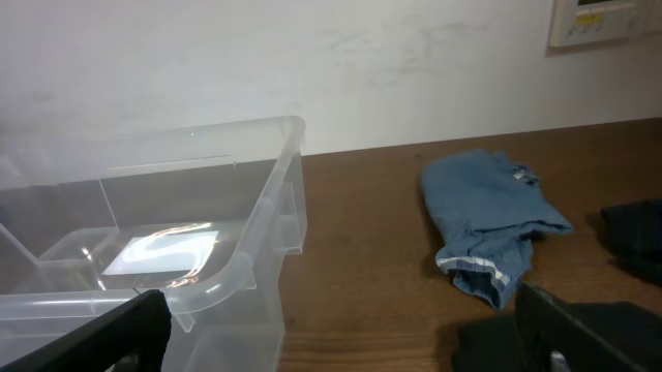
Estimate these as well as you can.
Sideways move to line up with the blue cloth at 488,207, please.
1. right: 175 millimetres 2. left: 175 millimetres
1
Sideways move to line up with the container at 163,210, please.
1. left: 225 millimetres 2. right: 225 millimetres
1
What forward advance puts the fingertips level with the blue cloth at 488,207?
1. 137 millimetres 2. 872 millimetres 3. 471 millimetres 4. 254 millimetres
4
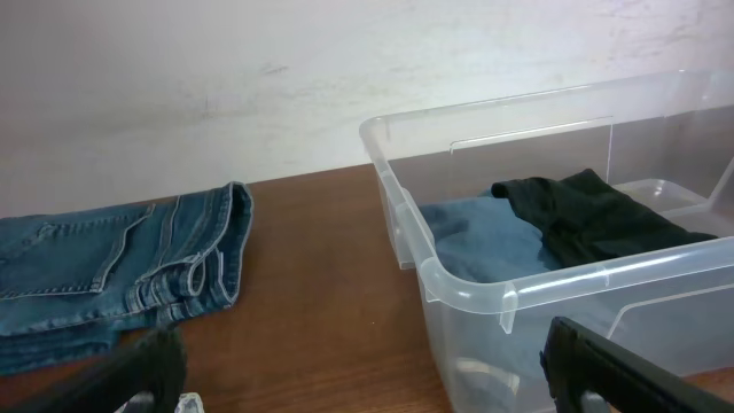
Sideways move to line up with the blue cloth at 126,267, please.
1. right: 241 millimetres 2. left: 241 millimetres
2
Sideways move to line up with the black garment at 598,227, please.
1. left: 202 millimetres 2. right: 202 millimetres
2
What forward advance puts the fingertips level with the black garment at 598,227?
1. 214 millimetres 2. 348 millimetres
1
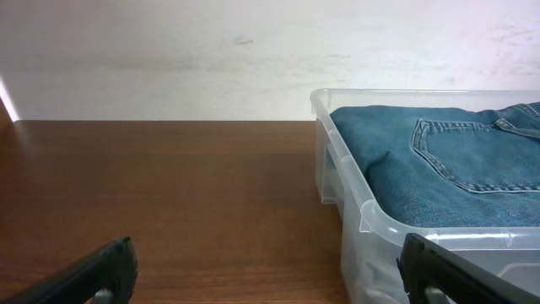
Sideways move to line up with the container at 501,248, please.
1. left: 130 millimetres 2. right: 130 millimetres
2
Sideways move to line up with the blue cloth at 449,160, please.
1. right: 191 millimetres 2. left: 191 millimetres
1
What forward advance puts the fingertips level with the blue cloth at 449,160?
1. 321 millimetres 2. 941 millimetres 3. 549 millimetres 4. 187 millimetres
4
